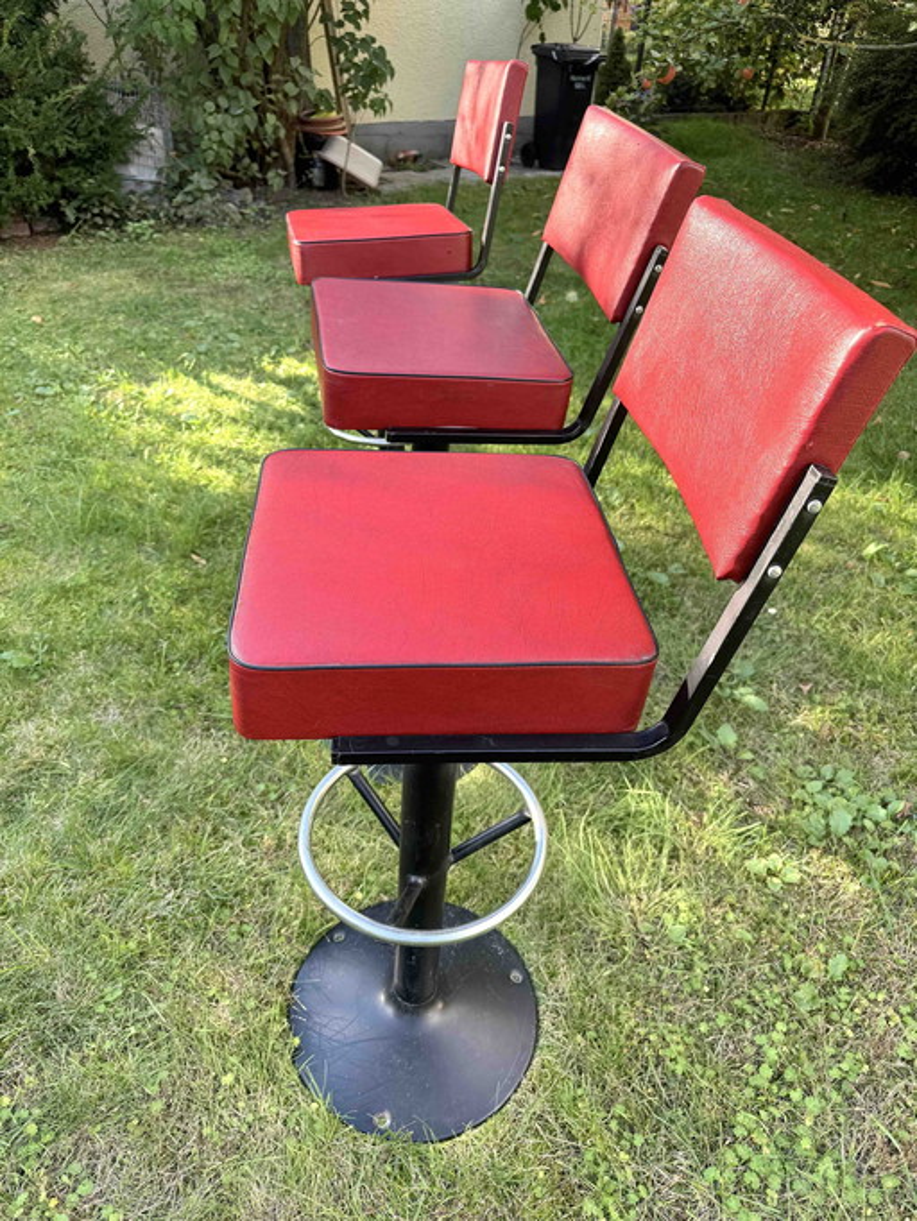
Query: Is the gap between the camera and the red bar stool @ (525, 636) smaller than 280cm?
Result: yep
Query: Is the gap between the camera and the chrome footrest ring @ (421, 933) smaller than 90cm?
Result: nope
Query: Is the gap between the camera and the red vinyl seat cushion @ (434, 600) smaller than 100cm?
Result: nope
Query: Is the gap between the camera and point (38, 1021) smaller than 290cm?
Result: yep
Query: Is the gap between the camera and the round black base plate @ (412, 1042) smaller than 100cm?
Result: nope
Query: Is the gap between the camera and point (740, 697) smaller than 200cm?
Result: nope
